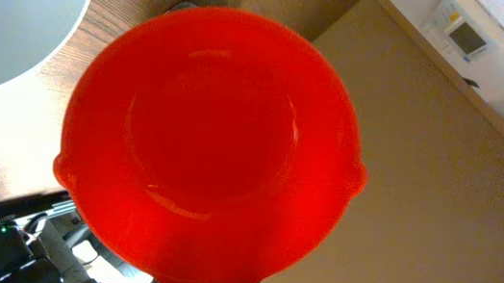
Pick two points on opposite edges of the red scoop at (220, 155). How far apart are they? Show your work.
Actual size: about 7.2 cm
Edge pixels: (103, 243), (333, 71)
Apparent size = sqrt((333 - 103)^2 + (243 - 71)^2) = 287 px
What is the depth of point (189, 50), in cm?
7.8
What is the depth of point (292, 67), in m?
0.078
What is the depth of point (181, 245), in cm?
8.5
